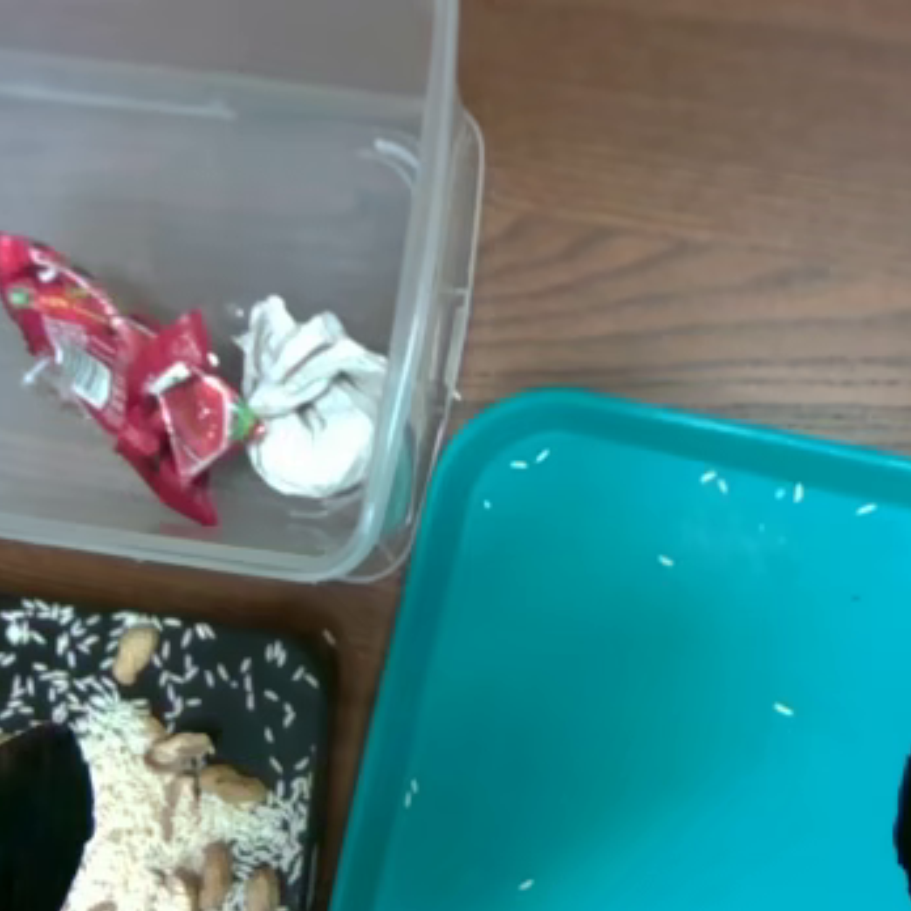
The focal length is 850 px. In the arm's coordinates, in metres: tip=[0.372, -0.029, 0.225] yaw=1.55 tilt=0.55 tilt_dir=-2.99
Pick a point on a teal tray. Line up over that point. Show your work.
Teal tray: pixel (723, 603)
Where the gripper would land: (558, 614)
Error right in the image ≈ 0.061 m
Error up in the image ≈ 0.004 m
Image right, in the arm's axes = (cos(yaw), sin(yaw)) = (cos(1.55), sin(1.55)) = (0.021, 1.000)
Image up, in the arm's axes = (-sin(yaw), cos(yaw)) = (-1.000, 0.021)
Move = error right × image right + error up × image up = 0.061 × (0.021, 1.000) + 0.004 × (-1.000, 0.021) = (-0.003, 0.061) m
New position = tip + move = (0.372, -0.029) + (-0.003, 0.061) = (0.369, 0.032) m
Length of the move = √((-0.003)² + 0.061²) = 0.061 m
Already lined up (within 0.02 m)? 0.061 ≥ 0.02, so no
